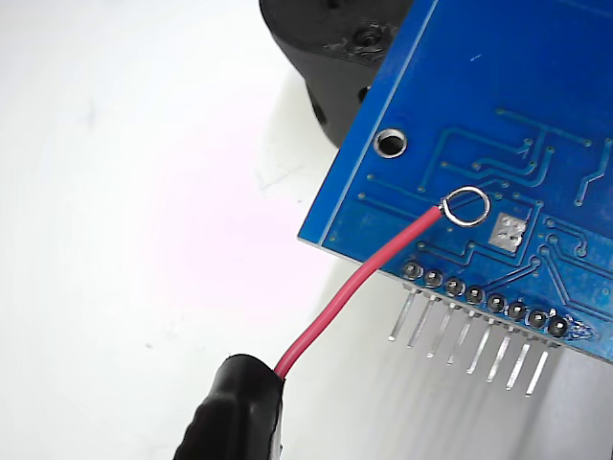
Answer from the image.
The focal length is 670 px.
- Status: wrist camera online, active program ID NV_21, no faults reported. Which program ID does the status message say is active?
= NV_21
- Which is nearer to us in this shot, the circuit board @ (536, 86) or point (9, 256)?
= circuit board @ (536, 86)
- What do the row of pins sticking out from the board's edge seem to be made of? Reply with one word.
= Metal
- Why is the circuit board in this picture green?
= The circuit board is actually blue, not green.
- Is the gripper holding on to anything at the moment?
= A black piece at the lower edge holds a red wire that ends in a bare metal loop.
